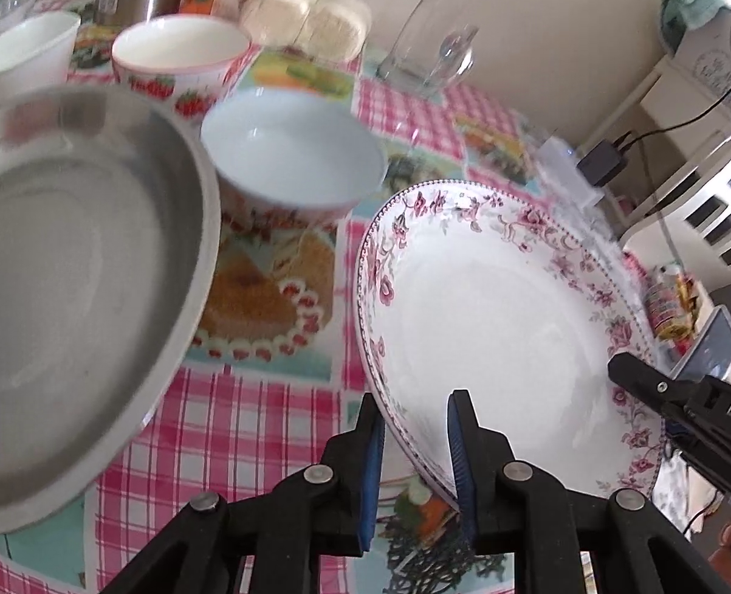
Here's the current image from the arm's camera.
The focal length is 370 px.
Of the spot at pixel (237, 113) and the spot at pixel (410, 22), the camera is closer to the spot at pixel (237, 113).
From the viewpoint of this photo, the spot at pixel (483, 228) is 20.1 centimeters away.
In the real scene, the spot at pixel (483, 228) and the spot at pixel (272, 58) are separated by 31.4 centimeters, point to point.
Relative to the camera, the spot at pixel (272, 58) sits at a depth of 34.0 centimeters.
